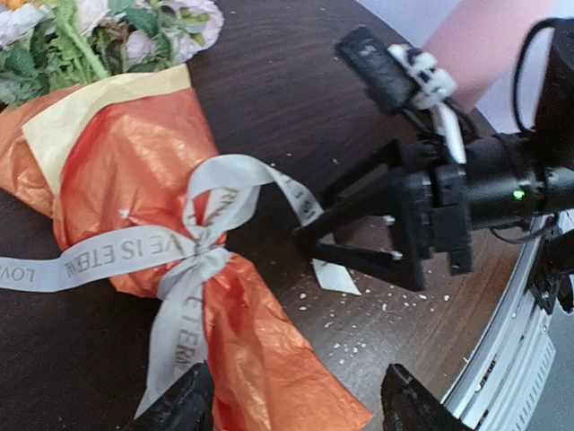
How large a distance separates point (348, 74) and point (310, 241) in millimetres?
302

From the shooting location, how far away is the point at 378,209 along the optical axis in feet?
0.480

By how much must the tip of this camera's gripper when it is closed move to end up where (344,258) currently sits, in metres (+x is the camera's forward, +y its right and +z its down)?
(0.083, 0.028, -0.033)

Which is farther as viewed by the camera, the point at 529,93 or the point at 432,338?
the point at 529,93

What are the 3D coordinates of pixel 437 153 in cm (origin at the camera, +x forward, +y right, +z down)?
(15.1, 7.8, -3.8)

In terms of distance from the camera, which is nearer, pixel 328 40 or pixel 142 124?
pixel 142 124

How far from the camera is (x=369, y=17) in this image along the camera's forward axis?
0.509m

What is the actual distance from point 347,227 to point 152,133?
182 mm

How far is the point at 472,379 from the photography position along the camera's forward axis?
0.243m

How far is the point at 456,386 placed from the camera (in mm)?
235

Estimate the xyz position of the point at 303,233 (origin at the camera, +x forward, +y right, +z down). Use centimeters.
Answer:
(18.0, 0.5, 0.6)

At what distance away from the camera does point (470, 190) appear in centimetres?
14.8

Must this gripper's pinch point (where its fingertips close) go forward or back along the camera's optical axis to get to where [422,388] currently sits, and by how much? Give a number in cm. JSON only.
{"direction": "back", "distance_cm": 2.1}

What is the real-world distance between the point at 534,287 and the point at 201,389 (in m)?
0.427

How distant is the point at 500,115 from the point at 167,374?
0.639m

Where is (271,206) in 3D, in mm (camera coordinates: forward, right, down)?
(257, -20, -15)

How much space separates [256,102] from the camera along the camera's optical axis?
0.304 m

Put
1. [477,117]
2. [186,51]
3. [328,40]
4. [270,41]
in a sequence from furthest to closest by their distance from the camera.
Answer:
1. [477,117]
2. [328,40]
3. [270,41]
4. [186,51]

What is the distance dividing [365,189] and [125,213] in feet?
0.433

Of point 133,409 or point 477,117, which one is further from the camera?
point 477,117

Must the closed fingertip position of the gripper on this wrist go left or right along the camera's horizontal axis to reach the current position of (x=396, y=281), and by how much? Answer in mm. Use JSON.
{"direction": "right", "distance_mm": 56}

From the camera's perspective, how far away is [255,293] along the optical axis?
188 millimetres

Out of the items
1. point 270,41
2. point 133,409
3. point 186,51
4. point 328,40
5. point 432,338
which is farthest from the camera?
point 328,40

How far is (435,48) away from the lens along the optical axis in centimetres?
34.2

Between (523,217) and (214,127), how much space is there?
26.5cm

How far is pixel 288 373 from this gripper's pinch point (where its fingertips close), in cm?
8.9

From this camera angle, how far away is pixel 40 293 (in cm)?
16.7
